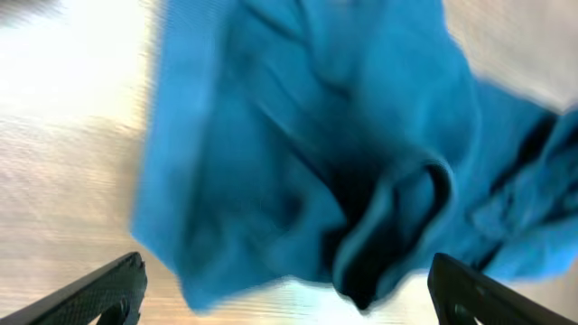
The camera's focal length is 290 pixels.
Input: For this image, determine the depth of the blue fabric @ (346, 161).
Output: 0.198 metres
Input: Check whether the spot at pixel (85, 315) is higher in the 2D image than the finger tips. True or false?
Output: false
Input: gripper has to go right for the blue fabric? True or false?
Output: true
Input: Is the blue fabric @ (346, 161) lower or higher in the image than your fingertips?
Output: higher
